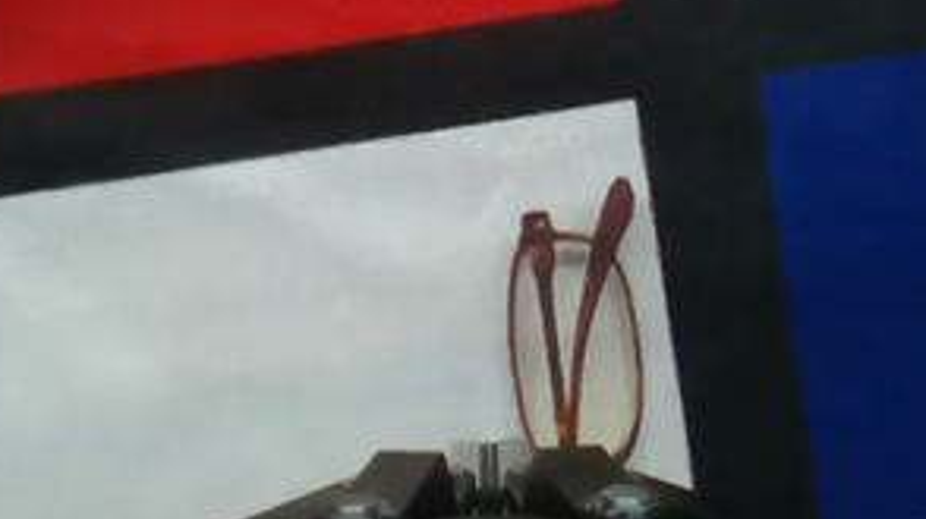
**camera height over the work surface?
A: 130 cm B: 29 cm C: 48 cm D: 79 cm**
B

